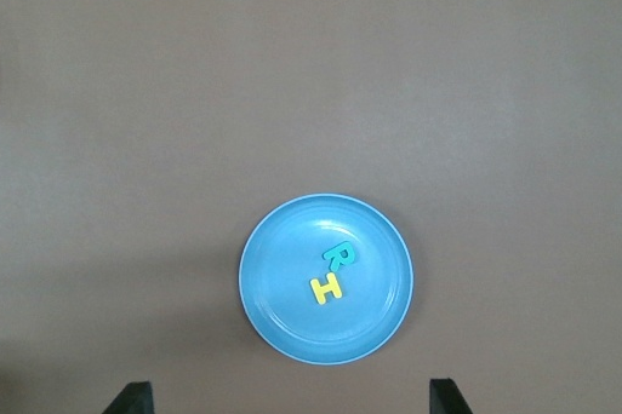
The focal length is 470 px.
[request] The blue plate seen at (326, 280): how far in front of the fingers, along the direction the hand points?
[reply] 0.380 m more.
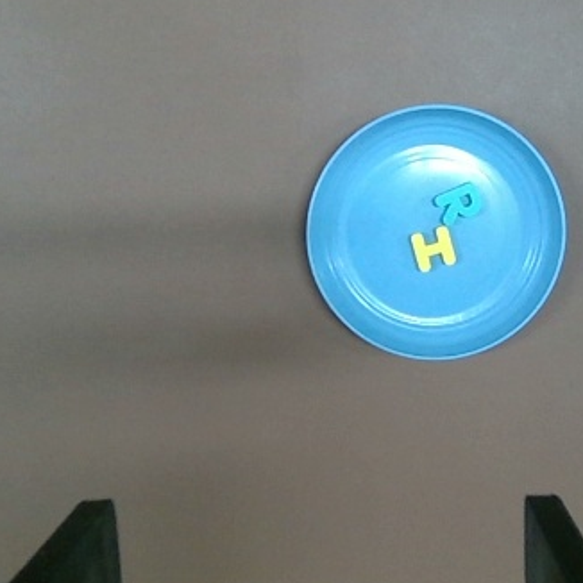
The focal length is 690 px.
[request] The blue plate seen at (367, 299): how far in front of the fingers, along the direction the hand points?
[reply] 0.389 m more.
